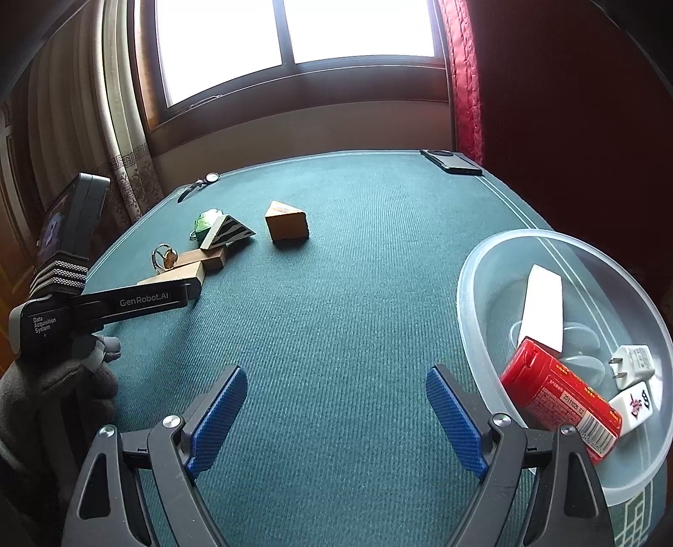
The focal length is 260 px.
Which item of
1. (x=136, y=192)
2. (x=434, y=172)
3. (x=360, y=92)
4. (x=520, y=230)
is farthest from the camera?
(x=136, y=192)

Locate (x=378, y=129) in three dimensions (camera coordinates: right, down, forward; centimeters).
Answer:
(11.5, -47.5, 62.6)

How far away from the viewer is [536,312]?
0.455 feet

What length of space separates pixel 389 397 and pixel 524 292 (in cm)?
14.5

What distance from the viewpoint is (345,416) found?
130 mm

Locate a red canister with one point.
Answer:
(555, 404)

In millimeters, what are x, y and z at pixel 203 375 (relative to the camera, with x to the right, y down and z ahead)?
(-92, 55, 156)

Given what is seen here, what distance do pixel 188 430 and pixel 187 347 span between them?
0.429 ft

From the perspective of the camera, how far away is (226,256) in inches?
10.08

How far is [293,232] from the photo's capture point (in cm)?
25.8

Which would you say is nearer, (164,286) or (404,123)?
(164,286)

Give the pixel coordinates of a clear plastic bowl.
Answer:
[475, 303]

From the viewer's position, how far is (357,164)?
44.4 cm

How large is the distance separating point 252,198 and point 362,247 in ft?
0.776

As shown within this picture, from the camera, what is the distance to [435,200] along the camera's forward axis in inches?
12.00

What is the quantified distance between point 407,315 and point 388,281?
0.037 metres

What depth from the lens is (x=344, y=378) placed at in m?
0.147

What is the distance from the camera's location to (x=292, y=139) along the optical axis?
26.13 inches

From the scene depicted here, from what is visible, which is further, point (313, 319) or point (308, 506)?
point (313, 319)
